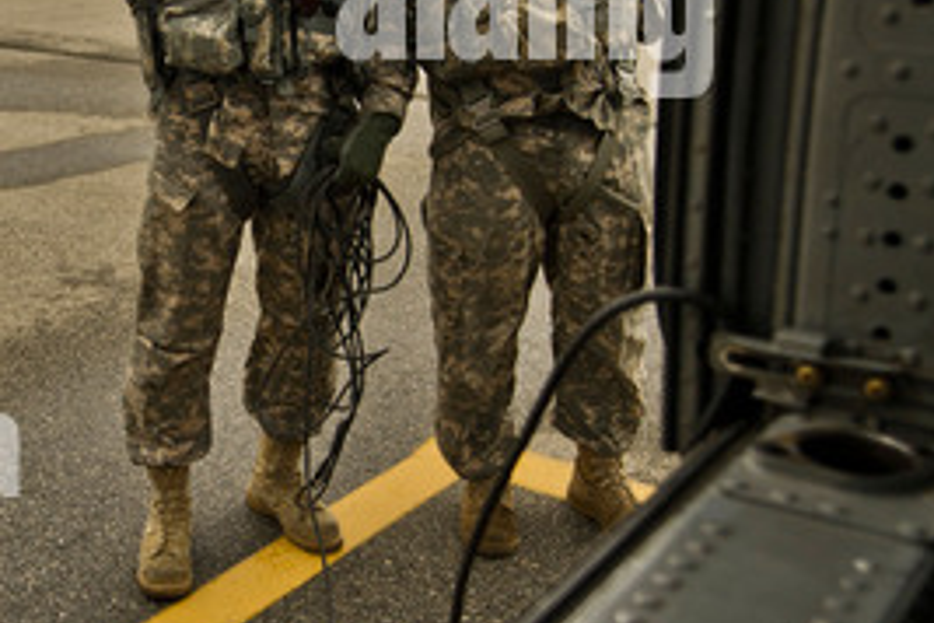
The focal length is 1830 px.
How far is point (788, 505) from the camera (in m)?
2.078
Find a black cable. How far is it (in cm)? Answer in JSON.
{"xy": [337, 341], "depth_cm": 369.8}
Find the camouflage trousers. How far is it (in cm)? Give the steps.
Pixel: (208, 267)
Opposite edges: (201, 456), (239, 78)
Apparent size = sqrt((239 - 201)^2 + (456 - 78)^2) = 380 px
True size ≈ 72.0 cm
Distance from the camera = focal length * true size / apparent size = 1830 * 72.0 / 380 = 346.7 cm
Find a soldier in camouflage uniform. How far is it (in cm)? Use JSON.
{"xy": [522, 106], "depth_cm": 355.5}
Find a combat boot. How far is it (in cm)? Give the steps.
Pixel: (166, 537)
Opposite edges: (162, 596), (169, 467)
Apparent size = sqrt((169 - 162)^2 + (596 - 467)^2) = 129 px
True size ≈ 24.3 cm
Distance from the camera = focal length * true size / apparent size = 1830 * 24.3 / 129 = 344.7 cm
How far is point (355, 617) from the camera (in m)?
3.344
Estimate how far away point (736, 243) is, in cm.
230.0
